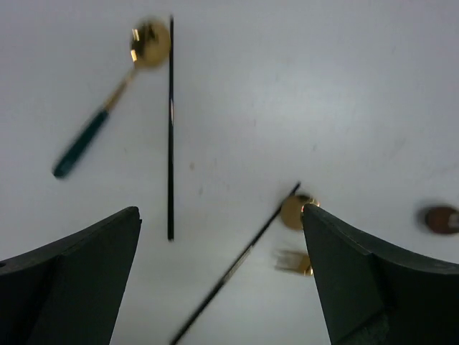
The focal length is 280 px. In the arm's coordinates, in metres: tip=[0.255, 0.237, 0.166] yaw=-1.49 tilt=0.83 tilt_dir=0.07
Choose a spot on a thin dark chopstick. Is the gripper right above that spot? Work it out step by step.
Thin dark chopstick: pixel (171, 129)
Going straight down, the gripper lands at: (224, 186)
Gap right in the picture ≈ -0.053 m
Gap up in the picture ≈ 0.060 m
Picture right, in the arm's axes = (cos(yaw), sin(yaw)) = (cos(-1.49), sin(-1.49)) = (0.081, -0.997)
Picture up, in the arm's axes = (-sin(yaw), cos(yaw)) = (0.997, 0.081)
Move = gap right * picture right + gap up * picture up = -0.053 * (0.081, -0.997) + 0.060 * (0.997, 0.081) = (0.056, 0.058) m
Goal = tip + move = (0.255, 0.237) + (0.056, 0.058) = (0.311, 0.295) m
Length of the move = sqrt(0.056^2 + 0.058^2) = 0.081 m
Lined up (within 0.02 m)? 0.081 >= 0.02, so no
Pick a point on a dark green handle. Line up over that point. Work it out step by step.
Dark green handle: pixel (107, 108)
Going straight down, the gripper lands at: (224, 186)
Gap right in the picture ≈ -0.117 m
Gap up in the picture ≈ 0.082 m
Picture right, in the arm's axes = (cos(yaw), sin(yaw)) = (cos(-1.49), sin(-1.49)) = (0.081, -0.997)
Picture up, in the arm's axes = (-sin(yaw), cos(yaw)) = (0.997, 0.081)
Move = gap right * picture right + gap up * picture up = -0.117 * (0.081, -0.997) + 0.082 * (0.997, 0.081) = (0.072, 0.123) m
Goal = tip + move = (0.255, 0.237) + (0.072, 0.123) = (0.327, 0.360) m
Length of the move = sqrt(0.072^2 + 0.123^2) = 0.143 m
Lined up before the move (within 0.02 m)? 0.143 >= 0.02, so no
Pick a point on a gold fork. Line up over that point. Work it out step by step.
Gold fork: pixel (290, 262)
Going straight down, the gripper lands at: (224, 186)
Gap right in the picture ≈ 0.071 m
Gap up in the picture ≈ -0.083 m
Picture right, in the arm's axes = (cos(yaw), sin(yaw)) = (cos(-1.49), sin(-1.49)) = (0.081, -0.997)
Picture up, in the arm's axes = (-sin(yaw), cos(yaw)) = (0.997, 0.081)
Move = gap right * picture right + gap up * picture up = 0.071 * (0.081, -0.997) + (-0.083) * (0.997, 0.081) = (-0.077, -0.078) m
Goal = tip + move = (0.255, 0.237) + (-0.077, -0.078) = (0.178, 0.159) m
Length of the move = sqrt((-0.077)^2 + (-0.078)^2) = 0.110 m
Lined up before the move (within 0.02 m)? 0.110 >= 0.02, so no
